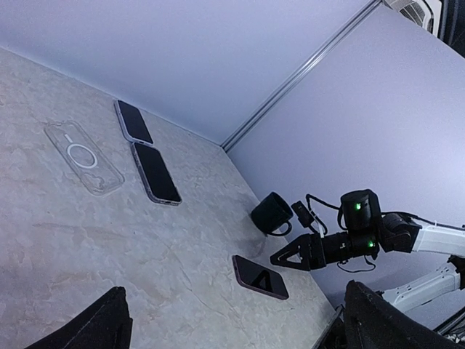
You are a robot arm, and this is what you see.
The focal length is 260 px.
Q: If you had to nudge the phone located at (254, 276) into the gripper's reach, which direction, right or left, in the camera frame would you nudge it?
A: left
Q: If the phone were moved to the opposite side of the gripper, would it then be to the left of the gripper from the camera's view?
A: yes
